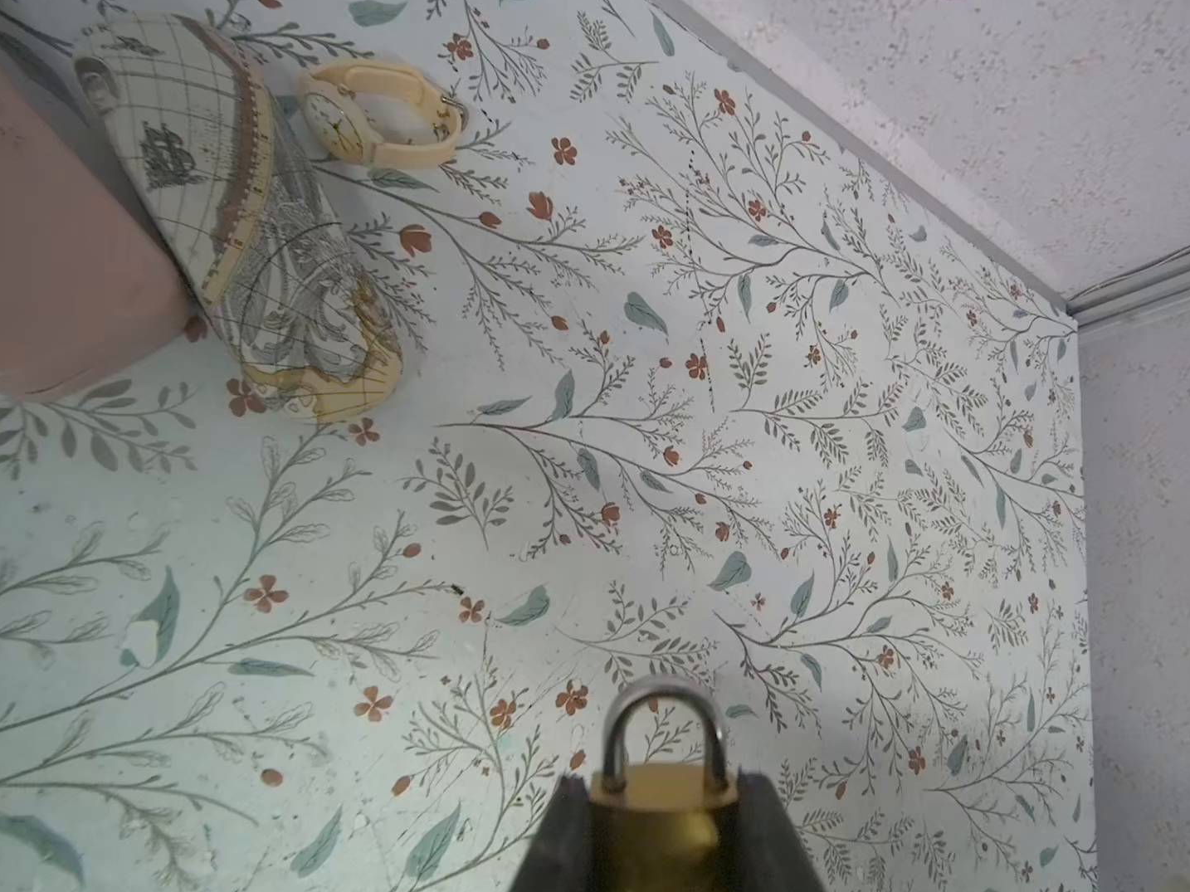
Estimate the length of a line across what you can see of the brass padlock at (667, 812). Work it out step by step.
Actual size ≈ 2.1 cm
Edge pixels: (593, 812), (736, 812)
Apparent size = 736 - 593 = 143 px
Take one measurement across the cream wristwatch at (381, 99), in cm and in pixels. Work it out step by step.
Actual size ≈ 5.2 cm
Edge pixels: (372, 165), (386, 63)
Apparent size = √((386 - 372)² + (165 - 63)²) = 103 px
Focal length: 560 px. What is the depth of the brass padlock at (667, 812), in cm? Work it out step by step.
Distance = focal length · actual size / apparent size = 560 · 2.1 / 143 = 8.2 cm
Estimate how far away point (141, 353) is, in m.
0.217
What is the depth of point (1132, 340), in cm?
64.0
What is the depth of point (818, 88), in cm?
47.4
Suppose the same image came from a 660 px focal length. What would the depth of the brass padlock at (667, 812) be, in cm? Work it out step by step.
Distance = focal length · actual size / apparent size = 660 · 2.1 / 143 = 9.7 cm
